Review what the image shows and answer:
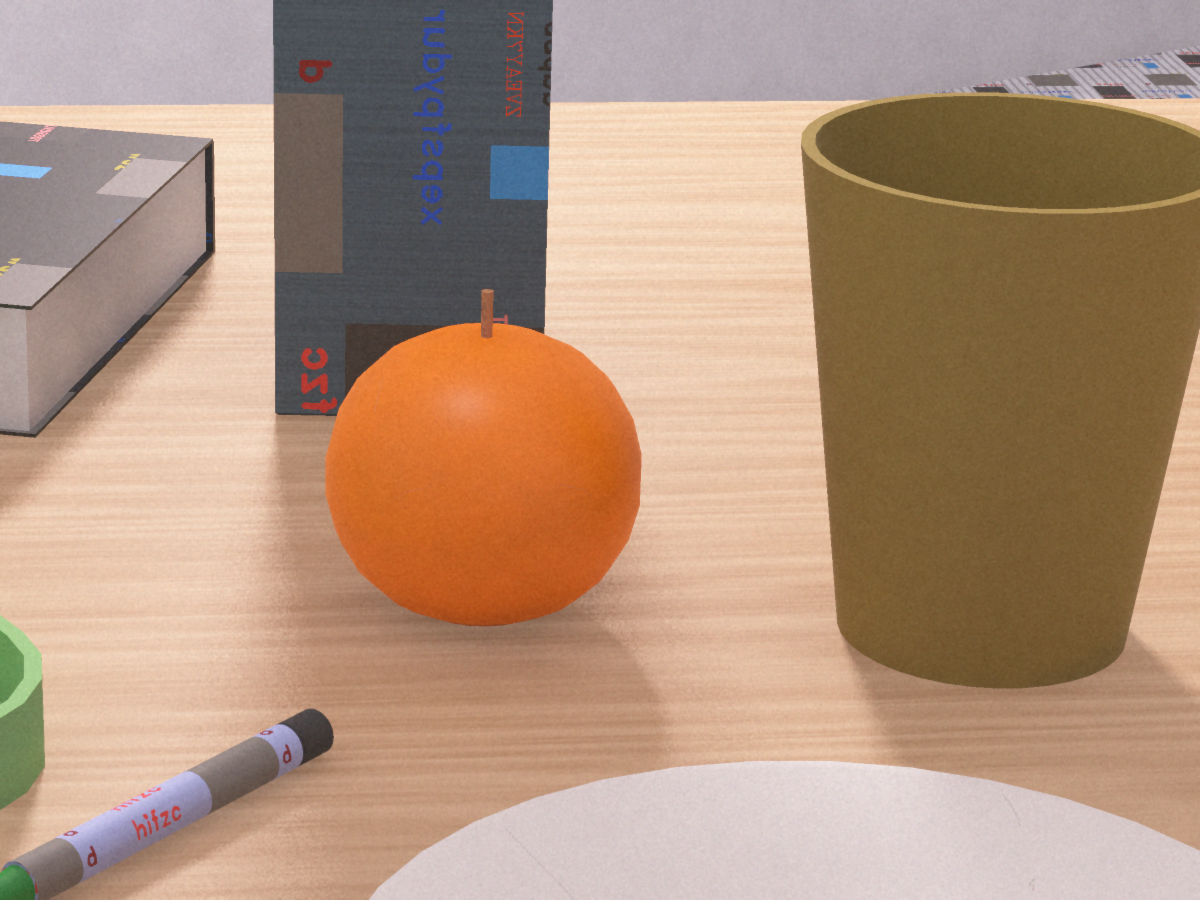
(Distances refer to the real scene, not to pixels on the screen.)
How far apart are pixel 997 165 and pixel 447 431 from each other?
0.140 metres

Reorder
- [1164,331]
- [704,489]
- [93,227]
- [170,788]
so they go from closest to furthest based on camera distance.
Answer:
[170,788], [1164,331], [704,489], [93,227]

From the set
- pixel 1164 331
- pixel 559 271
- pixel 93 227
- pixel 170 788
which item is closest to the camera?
pixel 170 788

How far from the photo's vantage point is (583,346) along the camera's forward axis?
35.47 inches

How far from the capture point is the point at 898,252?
2.197ft

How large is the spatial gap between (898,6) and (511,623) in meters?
3.686

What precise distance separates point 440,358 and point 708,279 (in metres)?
0.261

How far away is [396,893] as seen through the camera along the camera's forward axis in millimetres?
577

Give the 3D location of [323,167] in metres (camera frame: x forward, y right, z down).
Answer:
(0.822, -0.067, -0.069)

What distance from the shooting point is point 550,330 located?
2.993 ft

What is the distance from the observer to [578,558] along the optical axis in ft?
2.317

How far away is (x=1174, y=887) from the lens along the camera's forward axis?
593 mm

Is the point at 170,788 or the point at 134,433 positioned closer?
the point at 170,788

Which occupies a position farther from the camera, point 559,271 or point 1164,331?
point 559,271

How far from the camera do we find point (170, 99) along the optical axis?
12.229ft

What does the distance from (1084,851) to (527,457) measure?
153mm

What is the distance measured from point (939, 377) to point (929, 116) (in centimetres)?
8.2

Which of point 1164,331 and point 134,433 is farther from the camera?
point 134,433

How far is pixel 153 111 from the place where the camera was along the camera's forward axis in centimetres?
110.5

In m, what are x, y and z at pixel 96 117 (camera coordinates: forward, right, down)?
(1.096, -0.164, -0.108)

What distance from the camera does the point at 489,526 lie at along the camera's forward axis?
694 millimetres

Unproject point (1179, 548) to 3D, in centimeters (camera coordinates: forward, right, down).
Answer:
(78.2, 13.5, 2.3)

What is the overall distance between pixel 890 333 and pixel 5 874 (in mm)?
207
